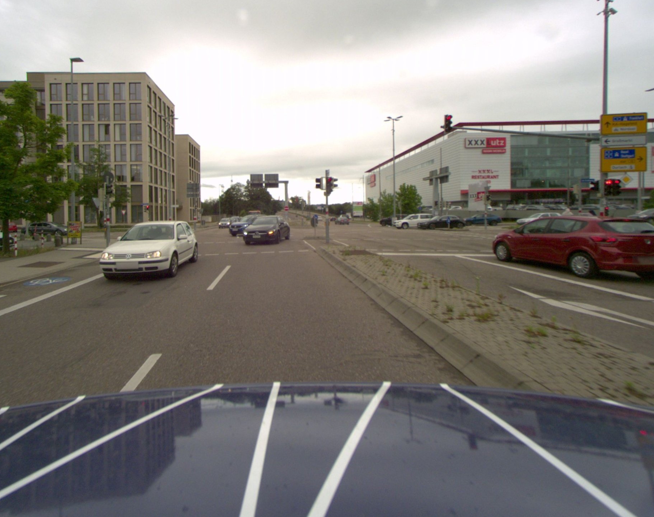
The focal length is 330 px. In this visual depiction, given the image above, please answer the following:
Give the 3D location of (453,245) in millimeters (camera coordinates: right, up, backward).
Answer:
(5958, 730, -17140)

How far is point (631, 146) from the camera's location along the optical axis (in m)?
17.6

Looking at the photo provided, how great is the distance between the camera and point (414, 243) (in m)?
17.7

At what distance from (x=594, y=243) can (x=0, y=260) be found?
18543mm

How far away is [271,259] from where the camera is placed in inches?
445

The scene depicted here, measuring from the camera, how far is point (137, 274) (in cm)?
705

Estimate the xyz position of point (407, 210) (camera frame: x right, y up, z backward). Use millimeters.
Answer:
(14795, 9393, -65187)

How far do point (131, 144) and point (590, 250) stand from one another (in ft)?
196

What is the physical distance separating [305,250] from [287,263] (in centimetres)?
306

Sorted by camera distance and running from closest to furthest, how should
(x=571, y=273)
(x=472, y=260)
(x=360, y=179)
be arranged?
(x=571, y=273), (x=472, y=260), (x=360, y=179)

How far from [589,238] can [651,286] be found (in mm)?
1561

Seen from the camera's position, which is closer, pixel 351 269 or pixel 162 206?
pixel 351 269

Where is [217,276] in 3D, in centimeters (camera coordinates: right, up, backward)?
(-301, -50, -855)

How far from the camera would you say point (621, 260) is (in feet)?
26.7

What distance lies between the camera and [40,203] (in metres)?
13.0

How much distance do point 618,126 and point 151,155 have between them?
57972mm

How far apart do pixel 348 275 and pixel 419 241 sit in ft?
38.9

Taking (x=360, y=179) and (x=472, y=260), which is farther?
(x=360, y=179)

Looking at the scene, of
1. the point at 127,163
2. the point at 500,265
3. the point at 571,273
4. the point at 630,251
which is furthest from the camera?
the point at 127,163

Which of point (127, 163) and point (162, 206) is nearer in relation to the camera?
point (127, 163)

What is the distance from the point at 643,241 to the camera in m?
8.16

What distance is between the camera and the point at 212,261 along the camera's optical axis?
11.3 meters

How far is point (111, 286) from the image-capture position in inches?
297
